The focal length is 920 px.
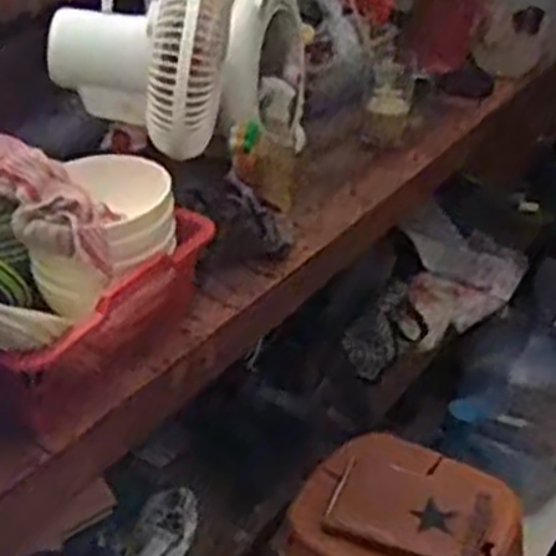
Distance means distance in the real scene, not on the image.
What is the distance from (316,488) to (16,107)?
2.065 ft

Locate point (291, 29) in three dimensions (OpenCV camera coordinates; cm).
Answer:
(1.8, -33.9, 129.4)

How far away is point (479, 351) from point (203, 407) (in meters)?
0.669

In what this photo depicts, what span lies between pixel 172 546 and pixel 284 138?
0.532m

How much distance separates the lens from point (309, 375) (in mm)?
1530

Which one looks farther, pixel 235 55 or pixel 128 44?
pixel 235 55

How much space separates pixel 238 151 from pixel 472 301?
748 mm

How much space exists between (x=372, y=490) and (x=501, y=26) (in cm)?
86.0

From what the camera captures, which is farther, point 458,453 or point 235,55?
point 458,453

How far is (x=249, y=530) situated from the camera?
4.073 feet

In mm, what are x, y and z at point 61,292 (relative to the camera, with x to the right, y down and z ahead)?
(-213, 15, 904)

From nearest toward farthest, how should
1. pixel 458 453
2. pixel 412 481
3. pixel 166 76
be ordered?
pixel 166 76 < pixel 412 481 < pixel 458 453

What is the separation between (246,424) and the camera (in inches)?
51.22

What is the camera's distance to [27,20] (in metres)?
1.010

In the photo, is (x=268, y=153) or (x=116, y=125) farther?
(x=268, y=153)

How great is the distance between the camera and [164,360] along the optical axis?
3.101 ft

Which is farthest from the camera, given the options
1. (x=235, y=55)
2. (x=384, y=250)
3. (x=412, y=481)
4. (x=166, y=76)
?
(x=384, y=250)

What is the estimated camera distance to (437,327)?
5.463 ft

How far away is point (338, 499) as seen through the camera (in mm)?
1242

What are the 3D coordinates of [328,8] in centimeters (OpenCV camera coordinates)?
(8.1, -43.1, 152.0)

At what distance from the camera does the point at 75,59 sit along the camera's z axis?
1.000 meters

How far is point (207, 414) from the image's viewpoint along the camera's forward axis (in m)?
1.274
